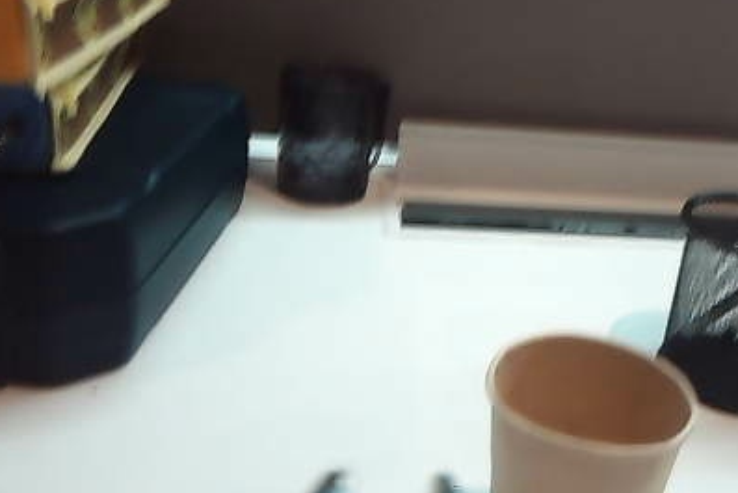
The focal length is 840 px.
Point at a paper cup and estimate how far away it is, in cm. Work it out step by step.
Location: (586, 464)
Endpoints: (491, 473), (670, 473)
Size in pixels = 670 - 491 = 179 px
Real size ≈ 6.3 cm
Distance = focal length × real size / size in pixels = 840 × 6.3 / 179 = 29.6 cm
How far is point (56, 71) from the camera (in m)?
0.423
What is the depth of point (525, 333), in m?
0.522
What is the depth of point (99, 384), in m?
0.430
